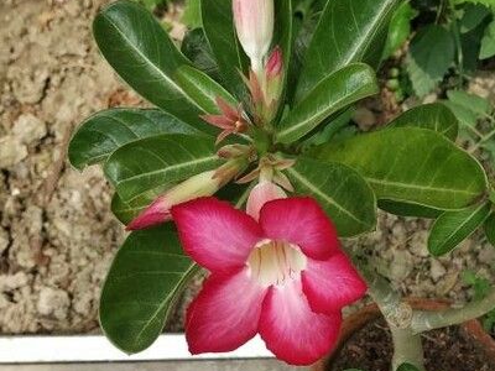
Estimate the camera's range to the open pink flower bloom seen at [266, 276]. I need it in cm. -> 54.9 centimeters.
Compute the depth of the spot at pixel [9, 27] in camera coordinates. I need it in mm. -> It's 1028 millimeters away.
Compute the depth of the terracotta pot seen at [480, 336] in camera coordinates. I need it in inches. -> That's 31.8 inches.
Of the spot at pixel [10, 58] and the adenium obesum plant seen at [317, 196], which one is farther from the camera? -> The spot at pixel [10, 58] is farther.
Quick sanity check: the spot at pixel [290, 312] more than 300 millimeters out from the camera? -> yes
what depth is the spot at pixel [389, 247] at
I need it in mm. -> About 927 millimeters.
